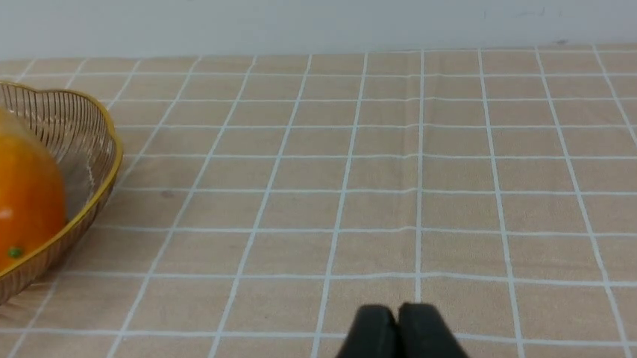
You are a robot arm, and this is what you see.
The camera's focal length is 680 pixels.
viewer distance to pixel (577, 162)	0.433 metres
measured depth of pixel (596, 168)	0.426 metres
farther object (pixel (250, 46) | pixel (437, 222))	pixel (250, 46)
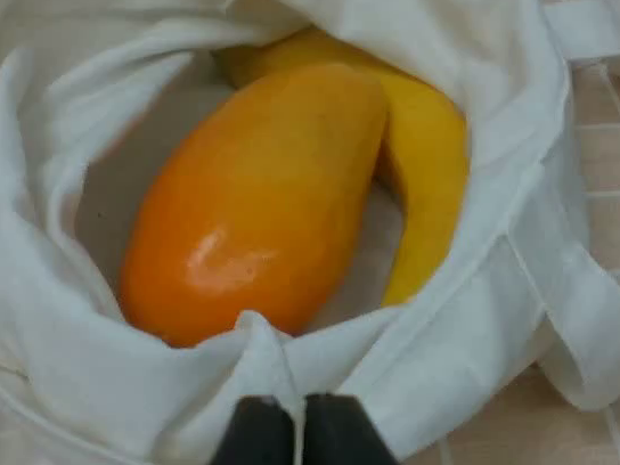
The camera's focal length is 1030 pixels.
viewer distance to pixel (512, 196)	0.245 metres
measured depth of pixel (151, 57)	0.351 metres
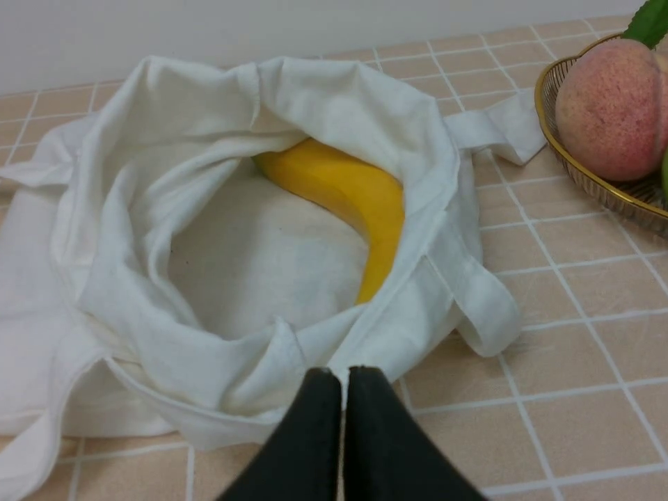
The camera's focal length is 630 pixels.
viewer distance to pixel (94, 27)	0.514 metres
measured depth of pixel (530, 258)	0.350 metres
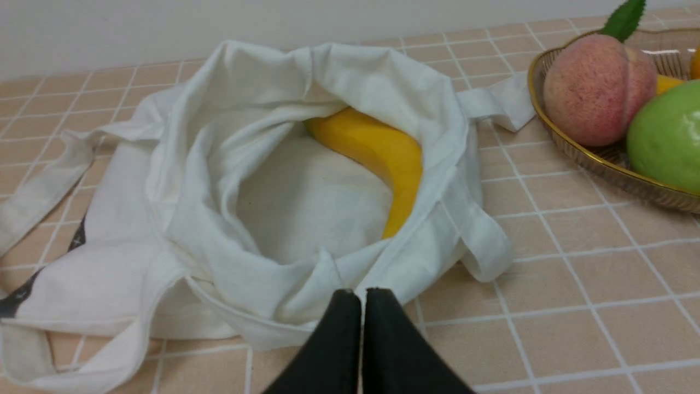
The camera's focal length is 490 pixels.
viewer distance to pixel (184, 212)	0.241 metres
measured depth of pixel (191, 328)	0.268 metres
